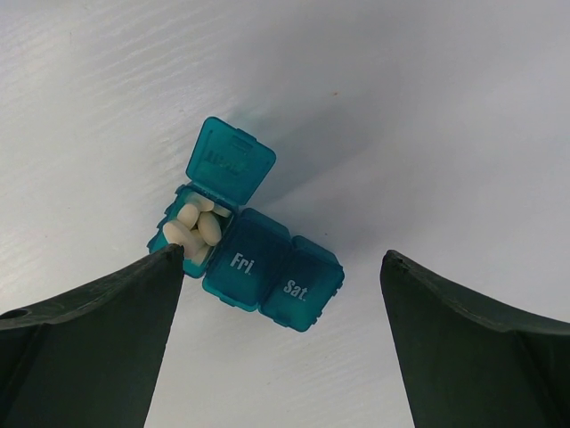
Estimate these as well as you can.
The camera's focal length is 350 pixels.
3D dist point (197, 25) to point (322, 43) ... 6 cm
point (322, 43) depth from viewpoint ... 15 cm
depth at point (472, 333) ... 8 cm
